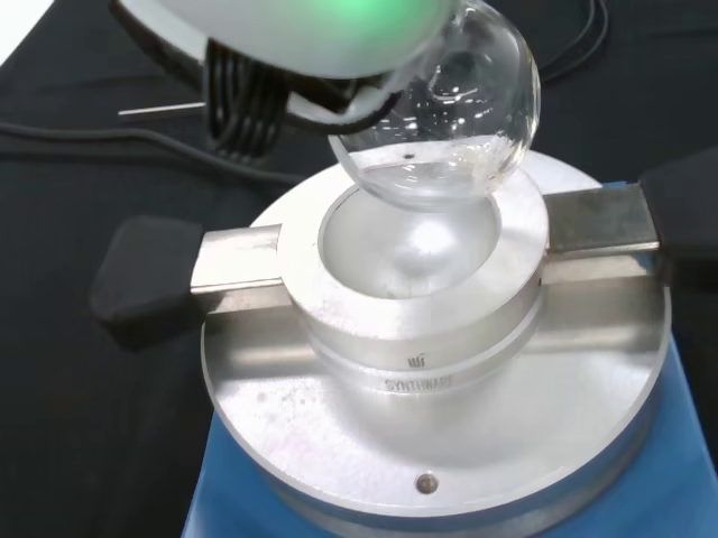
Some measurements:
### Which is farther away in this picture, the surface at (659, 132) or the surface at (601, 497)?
The surface at (659, 132).

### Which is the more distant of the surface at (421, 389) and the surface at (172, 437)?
The surface at (172, 437).

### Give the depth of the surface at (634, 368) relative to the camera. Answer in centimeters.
~18.8 cm.

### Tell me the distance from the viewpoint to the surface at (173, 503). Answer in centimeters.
~28.4 cm.

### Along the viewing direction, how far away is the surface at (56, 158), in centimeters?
~45.0 cm.

